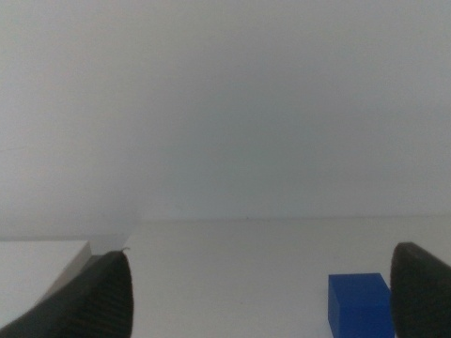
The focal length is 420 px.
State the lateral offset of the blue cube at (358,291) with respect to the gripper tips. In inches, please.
3.8 inches to the right.
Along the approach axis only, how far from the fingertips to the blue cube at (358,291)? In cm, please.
21.9 centimetres.
